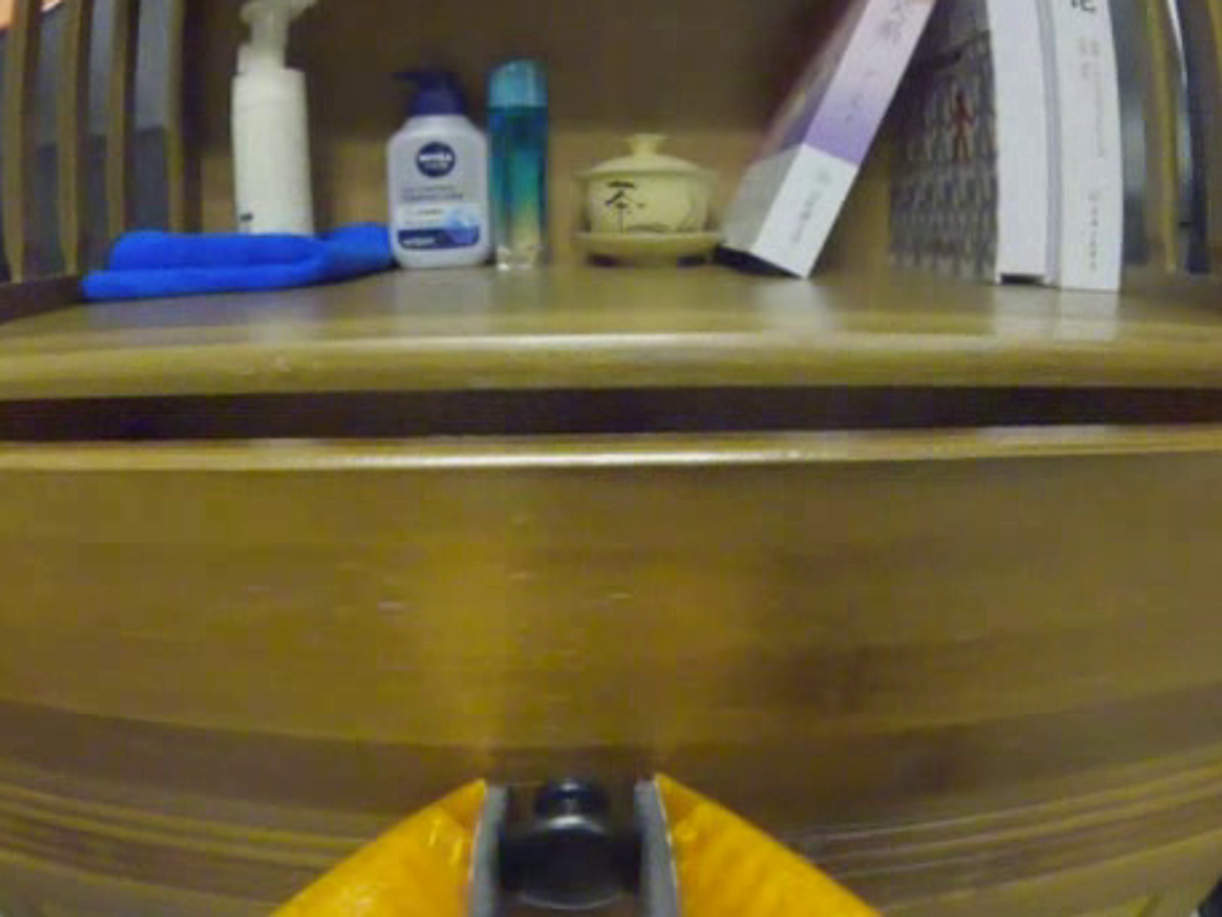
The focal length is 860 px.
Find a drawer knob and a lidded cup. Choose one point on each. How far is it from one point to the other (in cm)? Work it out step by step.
Drawer knob: pixel (570, 832), depth ≈ 12.9 cm
Lidded cup: pixel (648, 196), depth ≈ 44.2 cm
Gap in the image plane ≈ 23.0 cm
Depth gap = 44.2 − 12.9 = 31.3 cm
Distance = √(gap in the image plane² + depth gap²) = √(23.0² + 31.3²) = 38.8 cm
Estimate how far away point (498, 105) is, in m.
0.459
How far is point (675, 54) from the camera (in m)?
0.485
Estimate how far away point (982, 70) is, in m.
0.345
